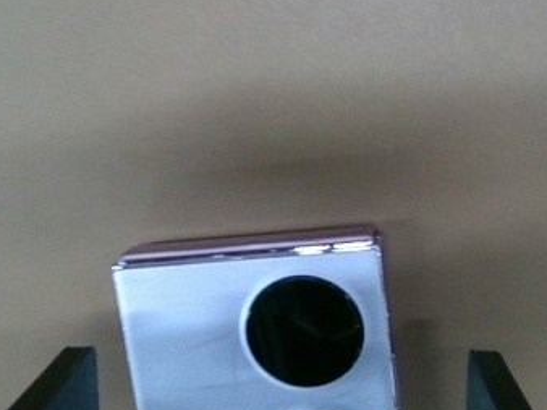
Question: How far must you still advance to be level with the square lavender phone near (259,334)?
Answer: 0.6 centimeters

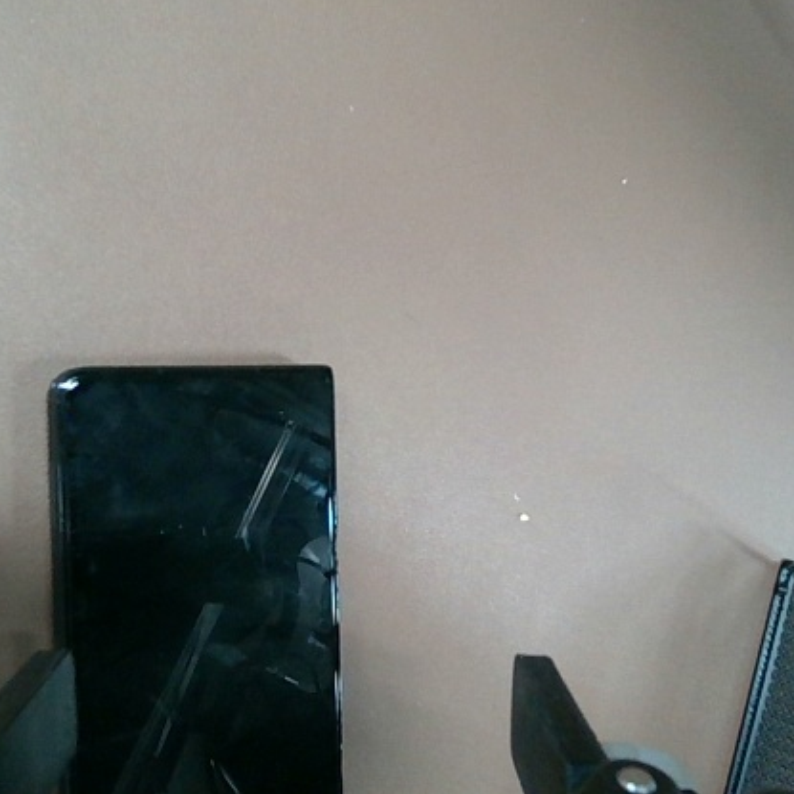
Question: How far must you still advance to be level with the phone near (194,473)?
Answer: 1.9 centimeters

